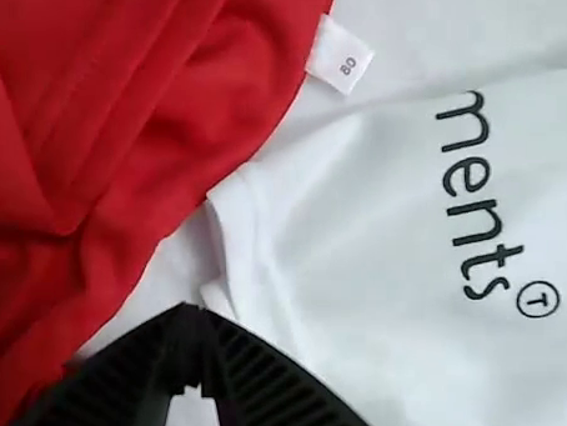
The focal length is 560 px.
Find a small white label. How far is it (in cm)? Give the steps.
Location: (341, 58)
Endpoints: (315, 42), (363, 71)
Size in pixels = √((363 - 315)² + (71 - 42)²) = 56 px
Actual size ≈ 1.6 cm
Depth = focal length · actual size / size in pixels = 560 · 1.6 / 56 = 16.0 cm
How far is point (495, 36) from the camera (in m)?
0.15
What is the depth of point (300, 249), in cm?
17.7
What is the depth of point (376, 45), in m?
0.15
